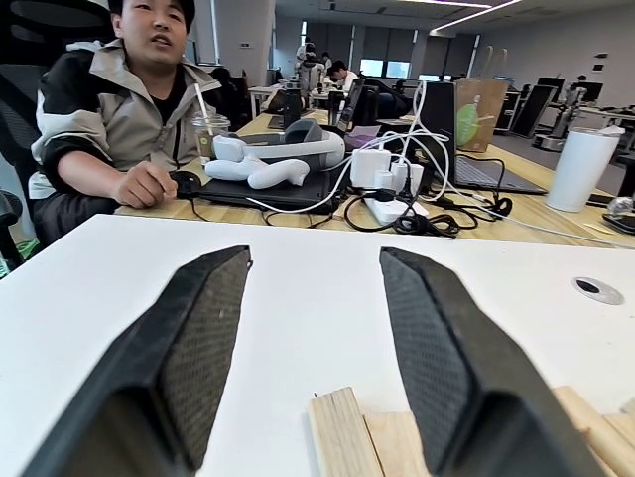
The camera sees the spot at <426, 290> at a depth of 6.8 cm.
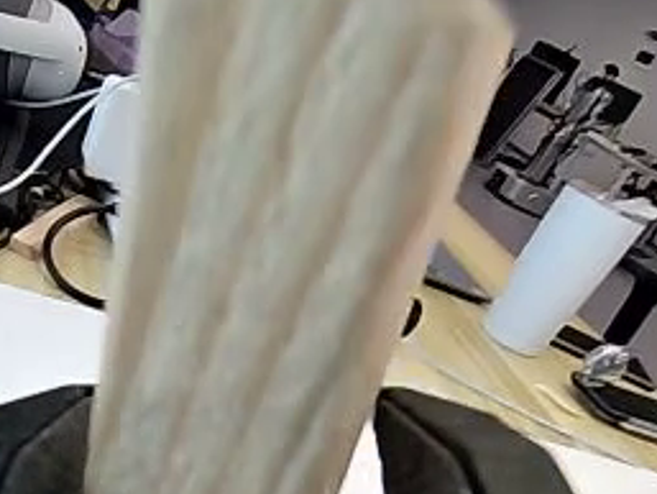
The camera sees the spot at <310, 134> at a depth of 7.2 cm.
